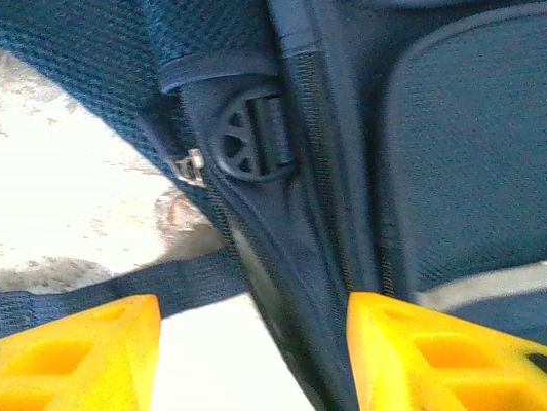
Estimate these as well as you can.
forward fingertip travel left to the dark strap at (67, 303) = 0.05 metres
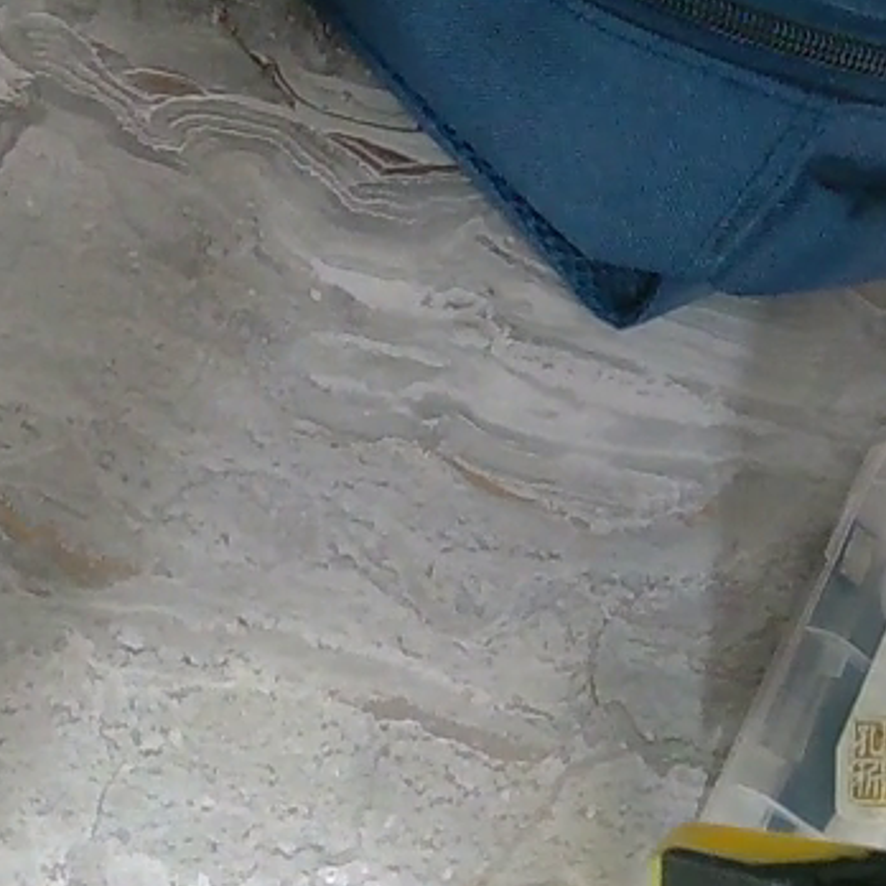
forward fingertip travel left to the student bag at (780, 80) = 0.13 metres
